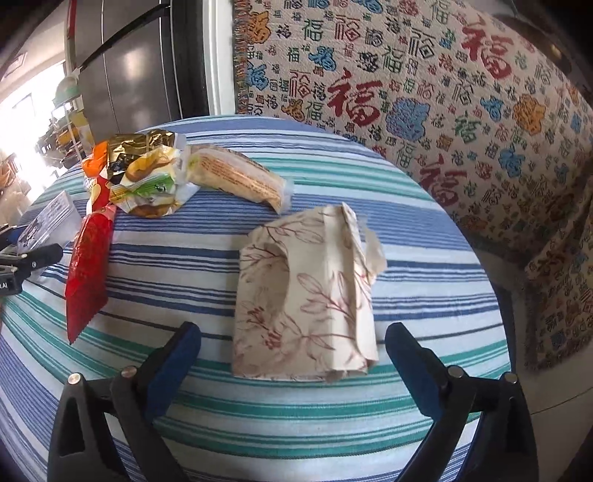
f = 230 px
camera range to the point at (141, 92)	18.6 in.
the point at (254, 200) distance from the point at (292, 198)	1.4 in.
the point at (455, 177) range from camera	16.0 in.
